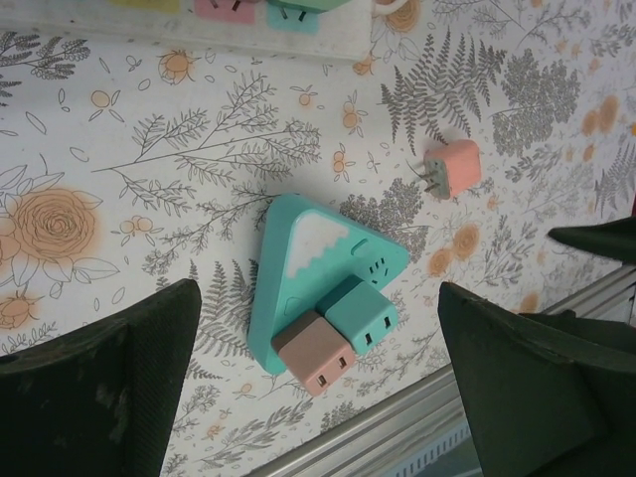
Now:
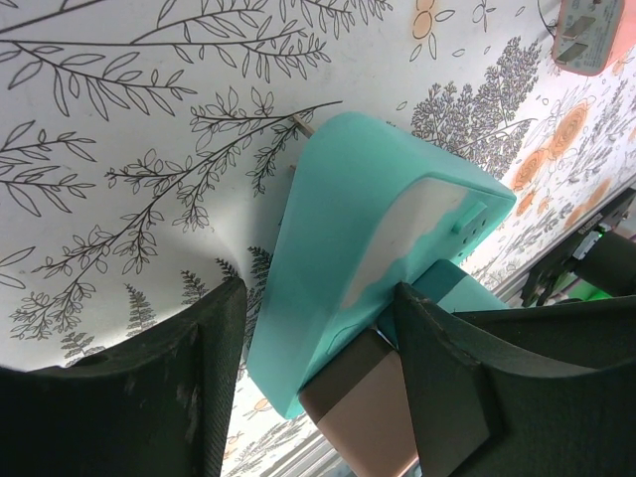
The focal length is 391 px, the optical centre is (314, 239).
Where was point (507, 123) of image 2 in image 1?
[408, 225]
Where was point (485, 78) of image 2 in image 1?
[383, 195]
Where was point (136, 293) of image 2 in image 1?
[193, 265]
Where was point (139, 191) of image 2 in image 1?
[206, 215]
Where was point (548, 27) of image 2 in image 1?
[419, 175]
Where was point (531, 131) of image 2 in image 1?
[431, 234]
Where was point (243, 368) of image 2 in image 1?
[238, 345]
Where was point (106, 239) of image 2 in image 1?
[189, 233]
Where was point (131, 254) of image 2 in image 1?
[196, 244]
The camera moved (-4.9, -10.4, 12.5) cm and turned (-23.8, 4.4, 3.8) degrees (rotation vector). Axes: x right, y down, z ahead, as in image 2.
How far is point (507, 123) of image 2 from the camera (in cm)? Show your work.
In image 1: (408, 225)
Lens distortion: small
With the camera's turn undone = (408, 225) rotated by (23.8, -4.4, -3.8) degrees = (378, 45)
Shift in x = 378 − 507 = -129 px
Pixels from centre = 378 − 314 = 64 px
Depth = (focal length × move right − pixels from centre × move ahead) ÷ shift = (391 × (-4.9) − 64 × 12.5) ÷ (-129) = (-1915.9 − 800) ÷ (-129) = -2715.9 ÷ (-129) = 21.1 cm
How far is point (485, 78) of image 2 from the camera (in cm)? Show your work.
In image 1: (383, 195)
Lens distortion: small
With the camera's turn undone = (383, 195) rotated by (23.8, -4.4, -3.8) degrees = (351, 8)
Shift in x = 351 − 485 = -134 px
Pixels from centre = 351 − 314 = 37 px
Depth = (focal length × move right − pixels from centre × move ahead) ÷ shift = (391 × (-4.9) − 37 × 12.5) ÷ (-134) = (-1915.9 − 462.5) ÷ (-134) = -2378.4 ÷ (-134) = 17.7 cm
